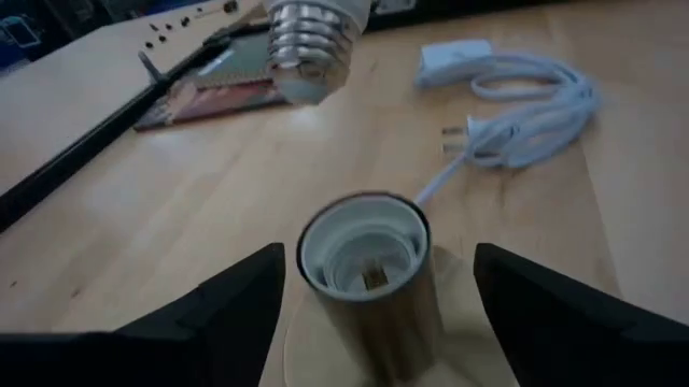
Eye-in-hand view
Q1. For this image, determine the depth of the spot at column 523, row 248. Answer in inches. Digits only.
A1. 7.1

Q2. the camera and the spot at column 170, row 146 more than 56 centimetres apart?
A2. no

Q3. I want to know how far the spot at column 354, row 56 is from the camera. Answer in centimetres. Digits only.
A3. 41.9

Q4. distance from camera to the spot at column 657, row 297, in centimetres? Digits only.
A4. 14.9

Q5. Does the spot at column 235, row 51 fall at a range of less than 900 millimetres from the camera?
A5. yes

